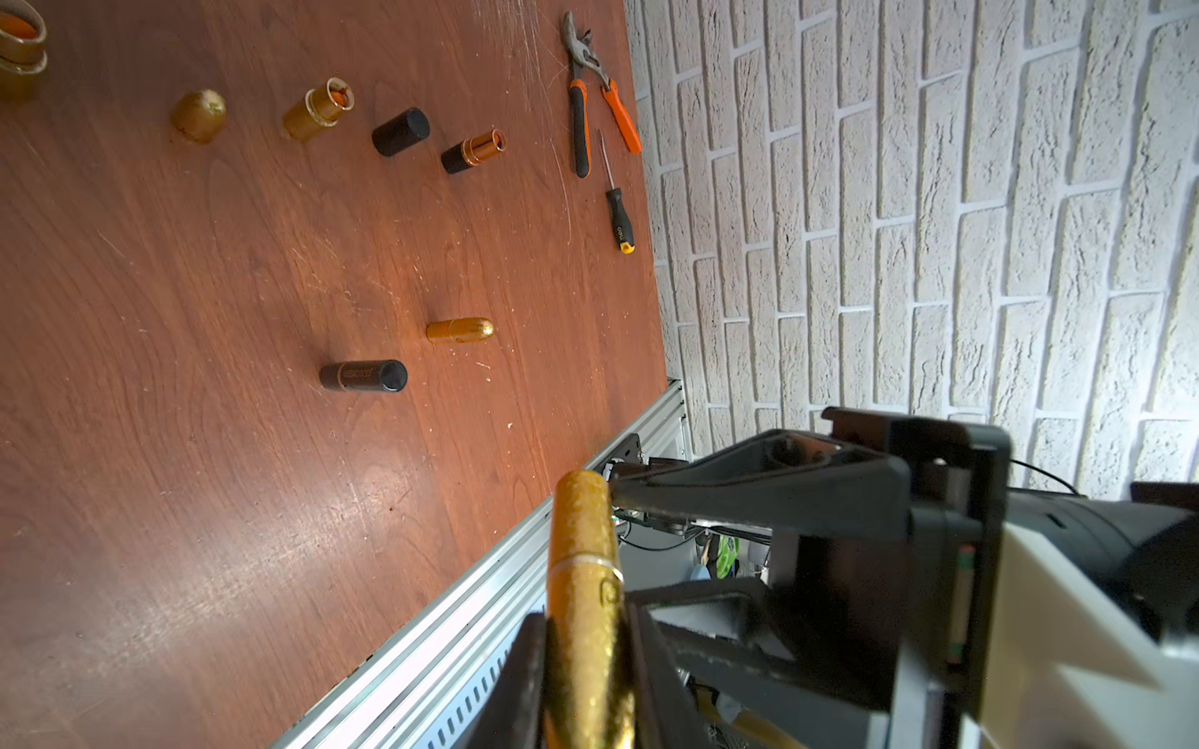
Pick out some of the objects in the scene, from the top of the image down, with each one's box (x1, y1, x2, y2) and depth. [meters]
orange handled pliers: [561, 12, 643, 177], 0.526 m
gold cap: [170, 89, 227, 144], 0.229 m
black cap: [372, 107, 430, 157], 0.312 m
black screwdriver: [597, 130, 635, 254], 0.624 m
gold cap: [426, 317, 495, 343], 0.346 m
gold cap: [545, 471, 635, 749], 0.071 m

